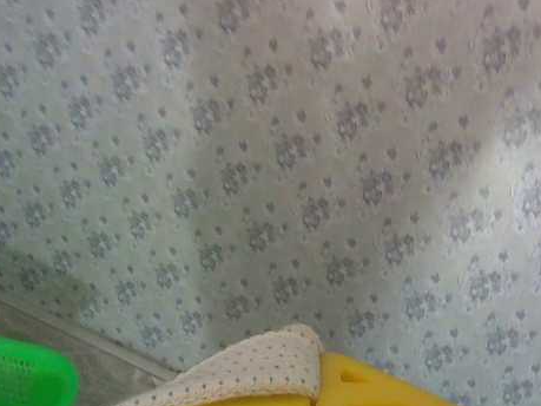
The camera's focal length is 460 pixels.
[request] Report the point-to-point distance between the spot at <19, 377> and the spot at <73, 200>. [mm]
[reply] Approximately 249 millimetres.
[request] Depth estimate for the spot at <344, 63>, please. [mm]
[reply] Roughly 516 millimetres from the viewpoint.
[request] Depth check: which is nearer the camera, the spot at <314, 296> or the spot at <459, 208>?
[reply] Should be the spot at <459, 208>.
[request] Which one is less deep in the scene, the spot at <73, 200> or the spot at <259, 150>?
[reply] That would be the spot at <259, 150>.
